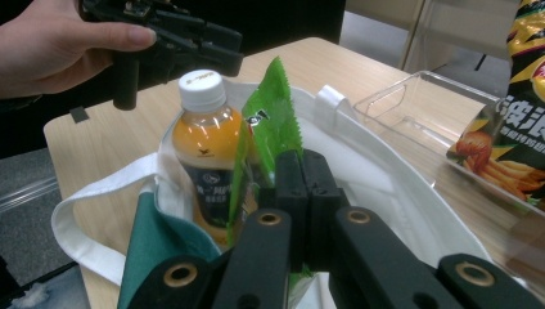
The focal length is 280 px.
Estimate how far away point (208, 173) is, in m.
0.207
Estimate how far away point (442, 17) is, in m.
1.416
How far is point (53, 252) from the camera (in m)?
1.000
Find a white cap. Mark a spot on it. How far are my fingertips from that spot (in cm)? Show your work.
Where the fingertips would meet: pixel (294, 171), depth ≈ 11.2 cm
White cap: pixel (199, 88), depth ≈ 18.0 cm
Ahead = object depth - fingertip depth = 18.0 - 11.2 = 6.8 cm
Right of the fingertips ≈ -5.6 cm
Down from the fingertips ≈ -5.0 cm
Total distance = √(ahead² + right² + down²) = √(6.8² + (-5.6)² + (-5.0)²) = 10.1 cm
